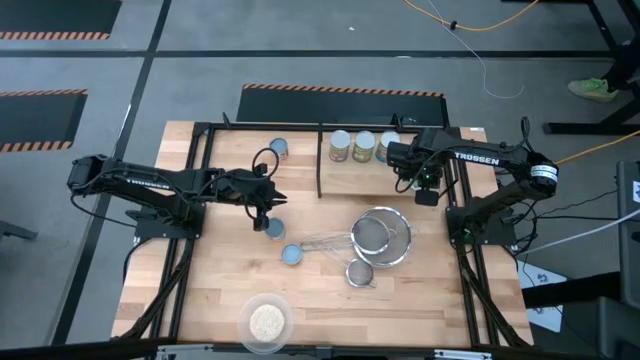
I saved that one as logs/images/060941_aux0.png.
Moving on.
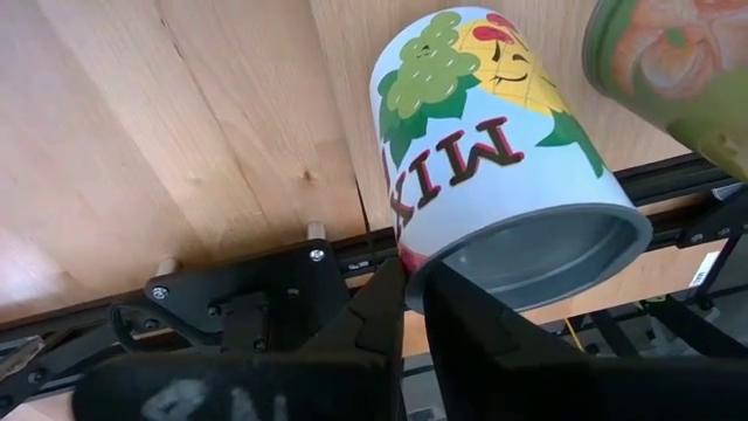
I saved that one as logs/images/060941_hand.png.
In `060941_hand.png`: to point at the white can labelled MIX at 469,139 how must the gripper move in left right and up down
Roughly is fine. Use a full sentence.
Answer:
To center the white can labelled MIX at 469,139 on the tool axis, the gripper moves 14 mm right and 38 mm up.
